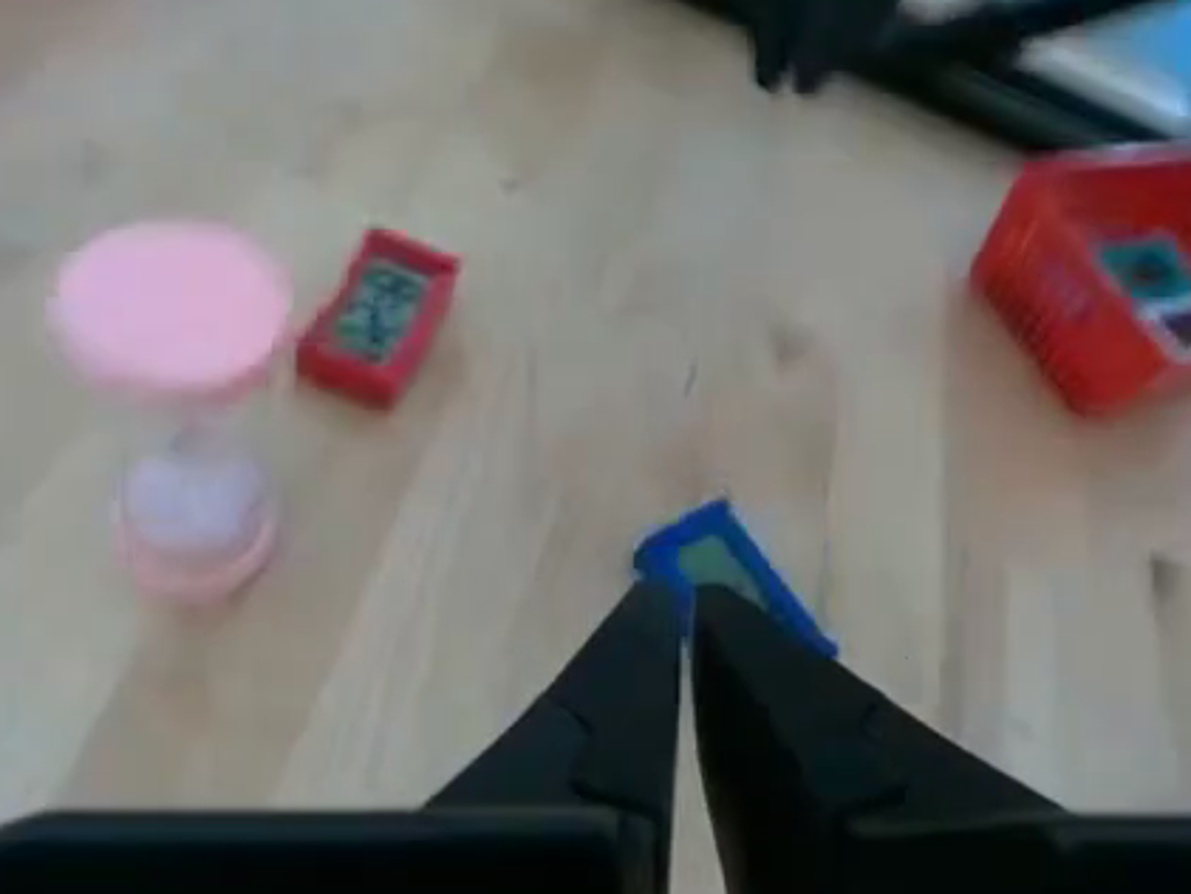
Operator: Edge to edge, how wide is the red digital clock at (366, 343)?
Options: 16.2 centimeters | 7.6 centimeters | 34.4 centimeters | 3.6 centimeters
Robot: 3.6 centimeters
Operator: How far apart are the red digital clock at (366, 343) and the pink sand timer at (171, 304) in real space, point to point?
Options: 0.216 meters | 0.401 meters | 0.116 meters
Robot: 0.116 meters
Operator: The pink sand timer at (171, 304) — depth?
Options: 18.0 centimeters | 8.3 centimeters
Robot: 18.0 centimeters
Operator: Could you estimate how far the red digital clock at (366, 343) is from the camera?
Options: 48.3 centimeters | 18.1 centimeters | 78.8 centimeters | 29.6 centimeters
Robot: 29.6 centimeters
